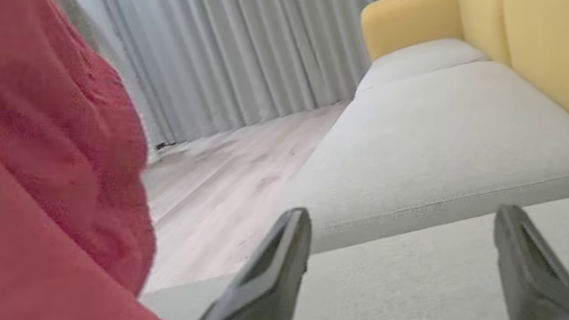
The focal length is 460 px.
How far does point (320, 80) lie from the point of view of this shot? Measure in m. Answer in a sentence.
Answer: From where the picture was taken, point (320, 80) is about 3.77 m away.
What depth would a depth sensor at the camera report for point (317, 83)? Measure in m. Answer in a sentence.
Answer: Point (317, 83) appears at a camera distance of 3.78 m.
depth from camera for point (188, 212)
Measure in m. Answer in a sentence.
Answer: Point (188, 212) sits 2.14 m from the camera.
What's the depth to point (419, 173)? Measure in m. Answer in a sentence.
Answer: Point (419, 173) lies at roughly 0.65 m from the camera.
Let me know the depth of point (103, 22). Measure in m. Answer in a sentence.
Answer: Along the camera's viewing axis, point (103, 22) is 3.97 m out.
